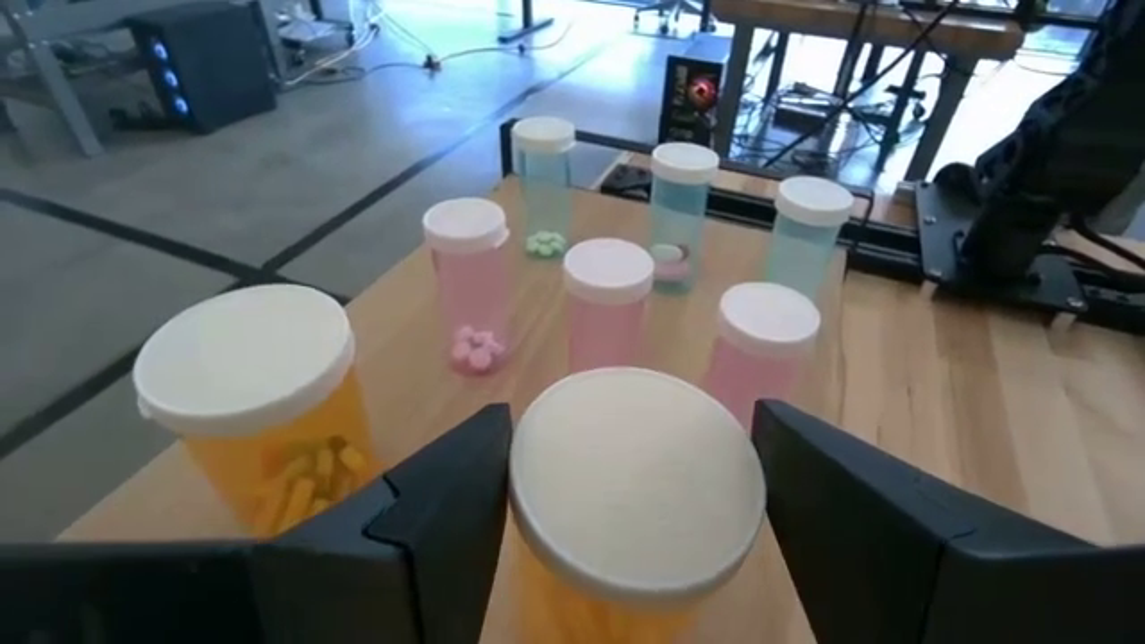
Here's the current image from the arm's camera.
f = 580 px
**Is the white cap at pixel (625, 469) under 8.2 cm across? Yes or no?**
Yes.

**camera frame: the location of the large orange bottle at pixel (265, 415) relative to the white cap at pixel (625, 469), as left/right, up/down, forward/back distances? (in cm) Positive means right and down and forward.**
-7.2, -0.6, +2.0

